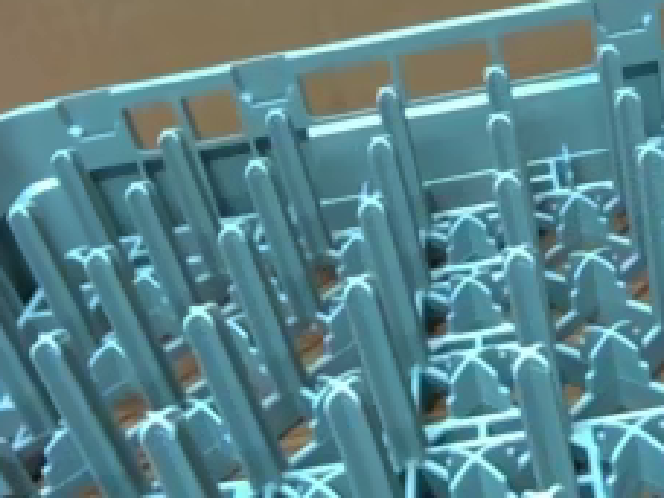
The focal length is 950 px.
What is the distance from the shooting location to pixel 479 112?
18.96 inches

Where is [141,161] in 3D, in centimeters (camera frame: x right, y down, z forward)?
(-9.7, -4.7, 52.2)

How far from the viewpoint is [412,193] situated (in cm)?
48.9

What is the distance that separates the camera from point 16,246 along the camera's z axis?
51.5cm

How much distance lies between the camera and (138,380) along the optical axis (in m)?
0.404

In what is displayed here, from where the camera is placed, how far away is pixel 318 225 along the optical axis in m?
0.511

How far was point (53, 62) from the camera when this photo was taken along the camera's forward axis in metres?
0.652

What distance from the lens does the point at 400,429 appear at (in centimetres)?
33.5

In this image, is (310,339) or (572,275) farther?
(310,339)

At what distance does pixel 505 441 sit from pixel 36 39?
0.450 metres

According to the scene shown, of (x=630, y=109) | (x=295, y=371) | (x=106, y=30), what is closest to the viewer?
(x=295, y=371)

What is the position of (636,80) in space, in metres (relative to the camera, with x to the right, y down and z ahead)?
(0.157, -0.087, 0.467)

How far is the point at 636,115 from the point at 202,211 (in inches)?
8.93

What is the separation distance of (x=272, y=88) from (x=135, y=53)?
172mm

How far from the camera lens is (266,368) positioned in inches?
16.24

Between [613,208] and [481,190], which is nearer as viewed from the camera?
[613,208]

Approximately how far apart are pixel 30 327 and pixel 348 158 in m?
0.177

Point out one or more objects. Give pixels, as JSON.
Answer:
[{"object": "grey dishwasher rack", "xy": [540, 353]}]
